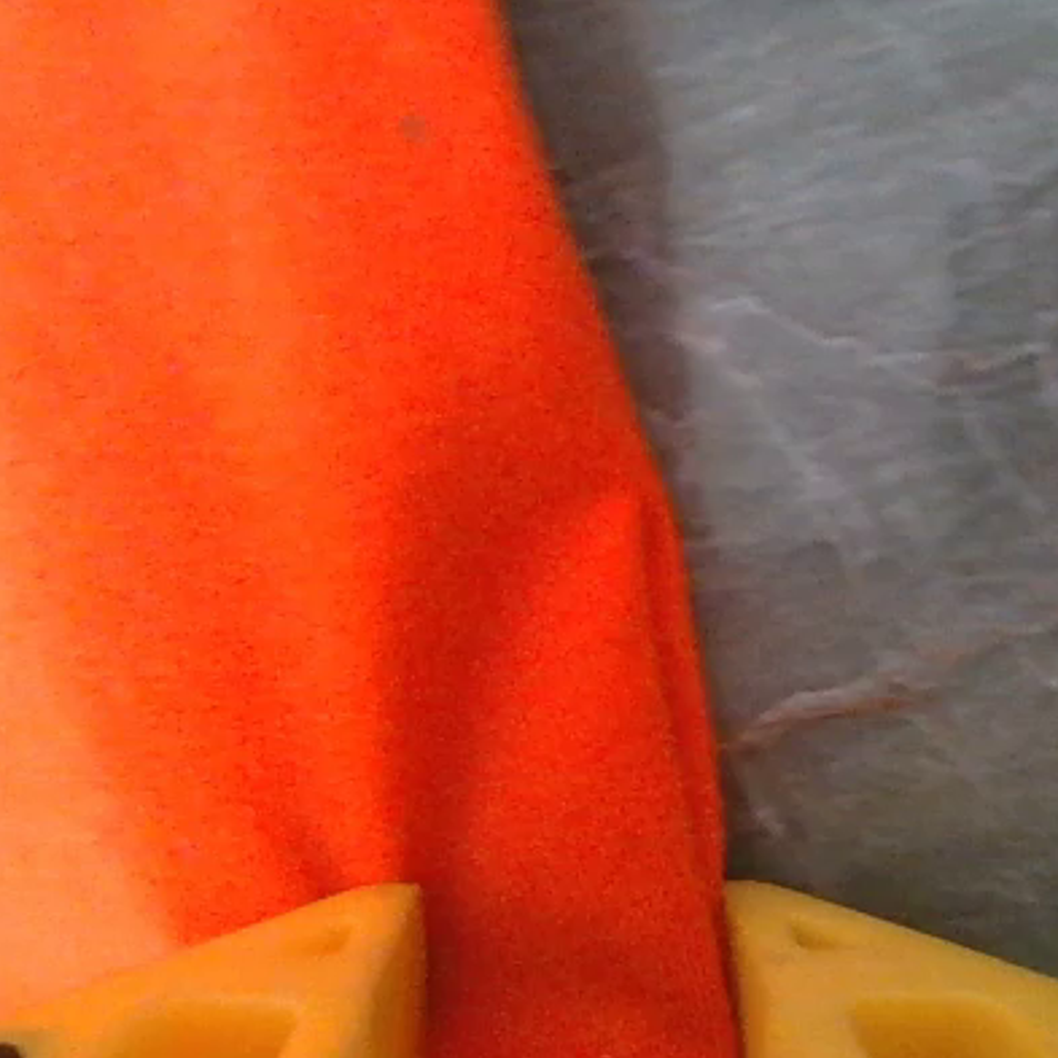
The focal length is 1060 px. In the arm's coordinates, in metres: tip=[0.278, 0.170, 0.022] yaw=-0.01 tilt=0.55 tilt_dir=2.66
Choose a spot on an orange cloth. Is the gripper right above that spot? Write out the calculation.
Orange cloth: at (100, 440)
Going straight down, the gripper lands at: (569, 933)
Offset right in the image ≈ -0.048 m
Offset up in the image ≈ 0.042 m
Image right, in the arm's axes = (cos(yaw), sin(yaw)) = (cos(-0.01), sin(-0.01)) = (1.000, -0.010)
Image up, in the arm's axes = (-sin(yaw), cos(yaw)) = (0.010, 1.000)
Move = offset right * image right + offset up * image up = -0.048 * (1.000, -0.010) + 0.042 * (0.010, 1.000) = (-0.048, 0.042) m
Goal = tip + move = (0.278, 0.170) + (-0.048, 0.042) = (0.230, 0.212) m
Length of the move = sqrt((-0.048)^2 + 0.042^2) = 0.064 m
Lined up (within 0.02 m)? 0.064 >= 0.02, so no
